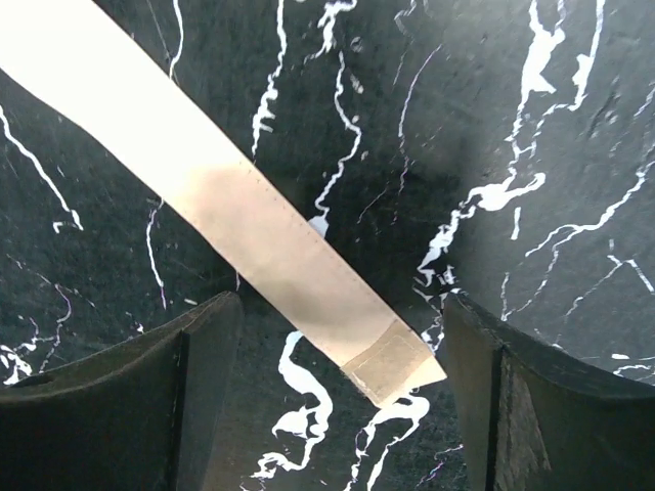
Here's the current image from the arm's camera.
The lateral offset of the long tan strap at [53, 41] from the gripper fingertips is 3.0 inches left.
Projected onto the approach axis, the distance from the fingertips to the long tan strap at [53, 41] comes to 1.5 inches.
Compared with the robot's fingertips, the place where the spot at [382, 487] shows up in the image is lower.
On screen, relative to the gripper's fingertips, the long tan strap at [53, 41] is higher.
